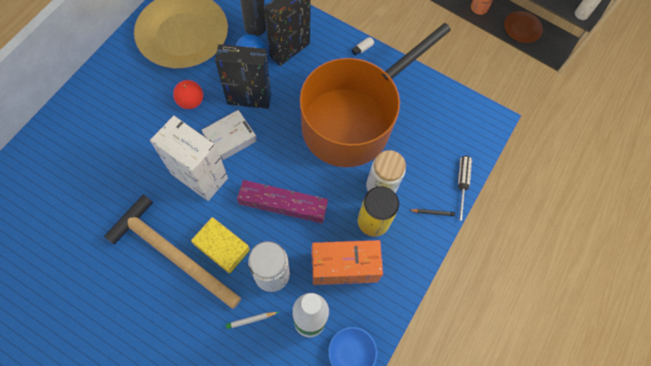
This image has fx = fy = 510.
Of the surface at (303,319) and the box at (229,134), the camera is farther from the box at (229,134).
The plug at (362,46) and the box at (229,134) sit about 14.8 inches from each other.
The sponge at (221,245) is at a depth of 38.7 inches.
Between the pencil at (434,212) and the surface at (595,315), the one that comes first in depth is the pencil at (434,212).
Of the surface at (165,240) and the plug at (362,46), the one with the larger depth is the plug at (362,46).
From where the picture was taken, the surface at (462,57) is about 87.2 inches away.
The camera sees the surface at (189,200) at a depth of 41.5 inches.
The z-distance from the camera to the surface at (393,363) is 68.8 inches.
